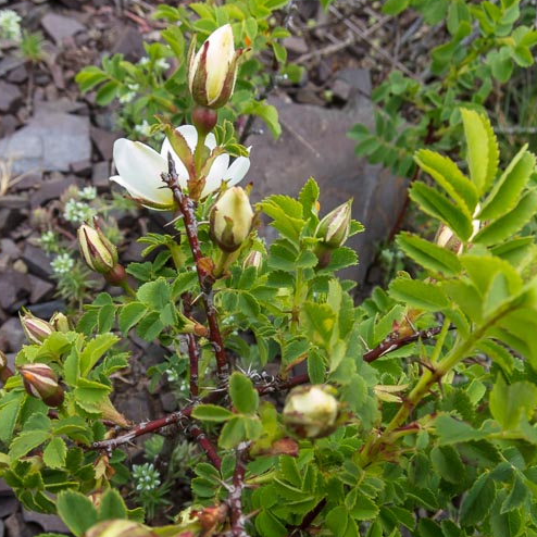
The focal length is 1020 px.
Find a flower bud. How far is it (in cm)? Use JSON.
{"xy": [213, 69], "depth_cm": 32.1}
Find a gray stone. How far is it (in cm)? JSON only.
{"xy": [329, 170], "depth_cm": 62.0}
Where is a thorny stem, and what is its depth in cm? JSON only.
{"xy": [201, 270], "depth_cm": 33.5}
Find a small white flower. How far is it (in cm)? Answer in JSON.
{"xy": [154, 164], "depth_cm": 33.5}
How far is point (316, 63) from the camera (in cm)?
72.4
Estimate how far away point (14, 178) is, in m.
0.61
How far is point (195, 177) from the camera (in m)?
0.33
